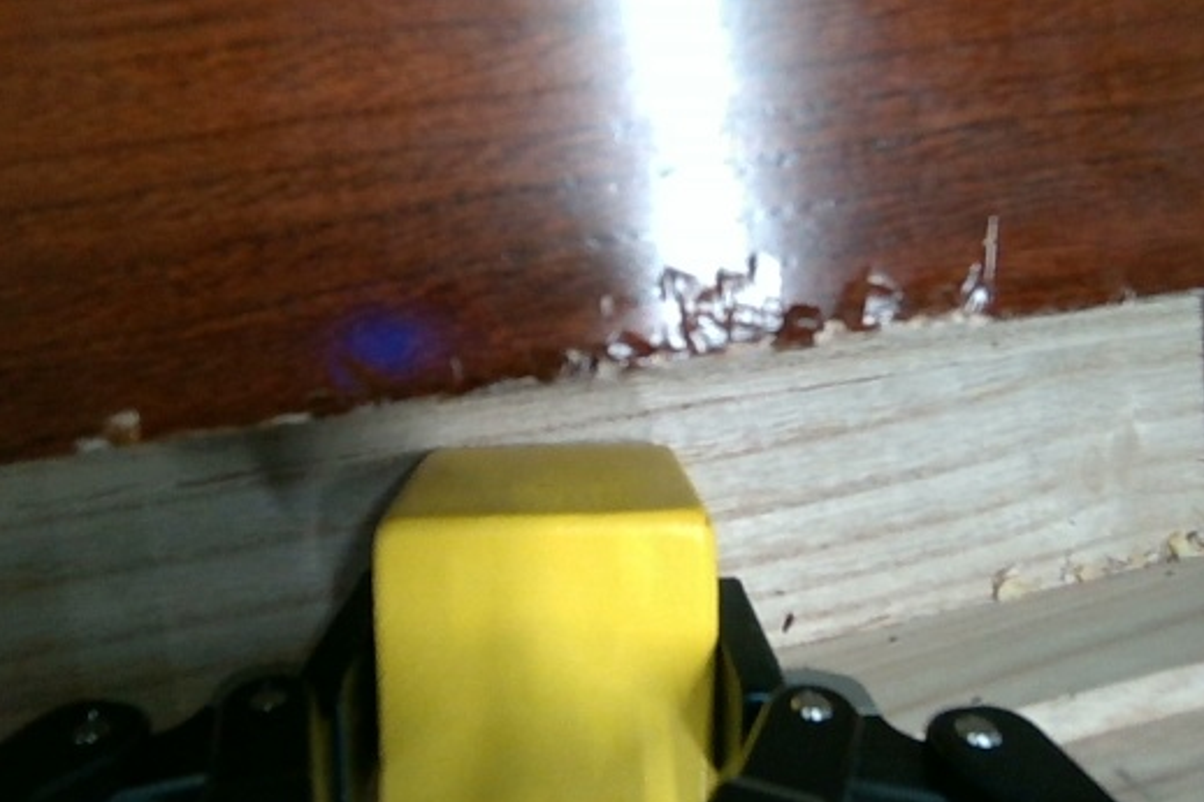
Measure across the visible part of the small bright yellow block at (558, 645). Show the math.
Real span ≈ 5.0 cm
Endpoints: (376, 650), (715, 641)
Span in pixels = √((715 − 376)² + (650 − 641)²) = 339 px
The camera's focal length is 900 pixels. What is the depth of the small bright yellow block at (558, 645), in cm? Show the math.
Distance from the camera = focal length × real span / span in pixels = 900 × 5.0 / 339 = 13.3 cm
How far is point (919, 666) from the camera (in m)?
0.186
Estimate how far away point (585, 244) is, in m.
0.094
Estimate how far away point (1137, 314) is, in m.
0.209
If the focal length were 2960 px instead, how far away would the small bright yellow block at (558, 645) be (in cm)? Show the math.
Distance from the camera = focal length × real span / span in pixels = 2960 × 5.0 / 339 = 43.7 cm
